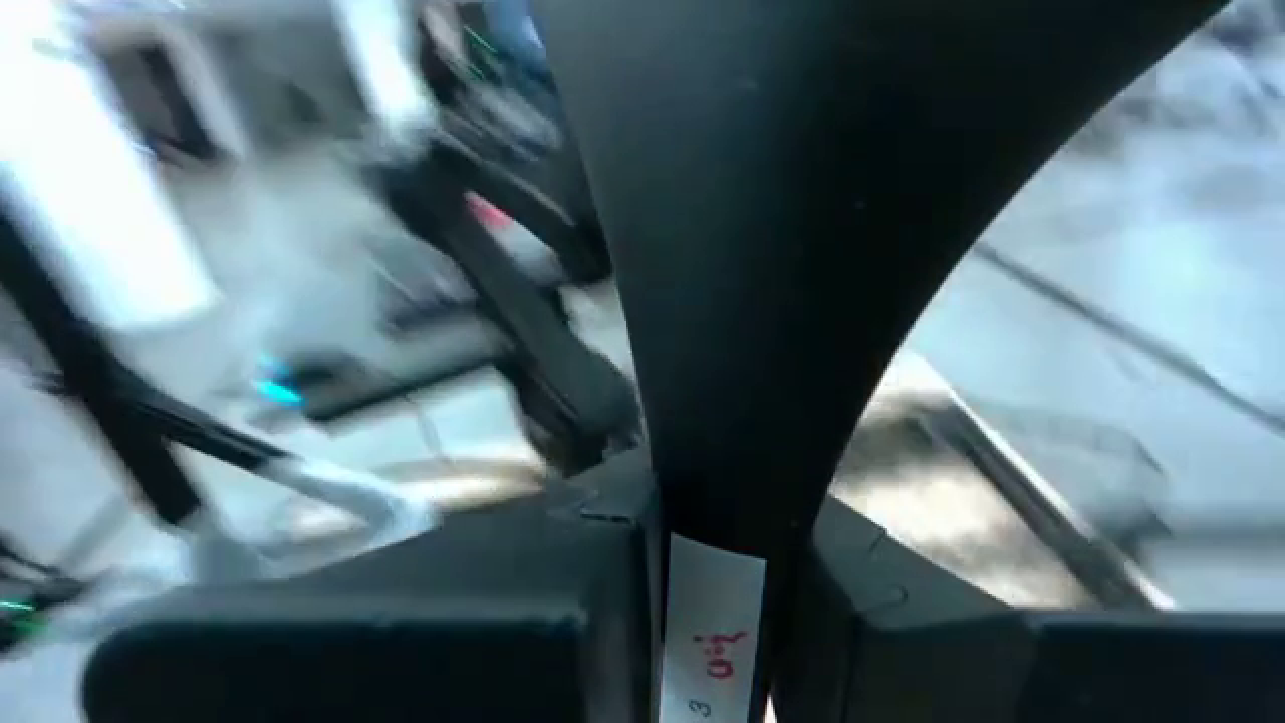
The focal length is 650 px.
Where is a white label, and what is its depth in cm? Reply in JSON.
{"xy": [715, 575], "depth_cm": 8.5}
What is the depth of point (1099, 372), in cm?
212.8
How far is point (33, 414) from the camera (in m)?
3.142
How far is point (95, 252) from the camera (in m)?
3.643
